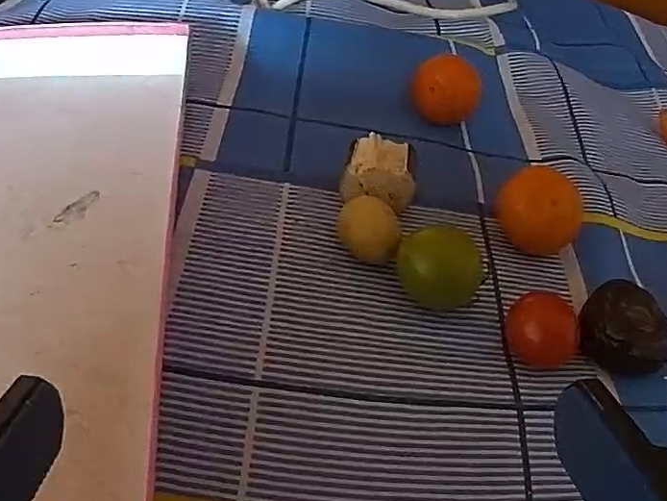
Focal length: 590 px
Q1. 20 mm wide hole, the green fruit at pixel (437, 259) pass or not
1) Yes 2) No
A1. 2)

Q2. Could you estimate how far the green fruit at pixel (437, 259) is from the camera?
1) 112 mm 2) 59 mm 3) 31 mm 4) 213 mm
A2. 4)

